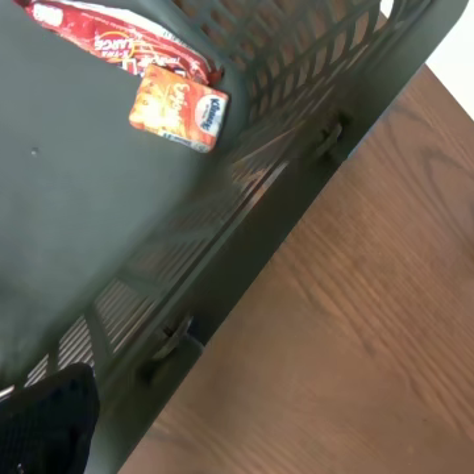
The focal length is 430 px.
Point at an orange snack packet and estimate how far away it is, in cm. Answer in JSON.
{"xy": [179, 107], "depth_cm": 36.5}
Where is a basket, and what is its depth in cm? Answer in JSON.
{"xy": [77, 238], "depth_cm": 35.5}
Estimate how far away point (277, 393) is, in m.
0.447
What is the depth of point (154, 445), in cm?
39.4
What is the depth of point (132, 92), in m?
0.379
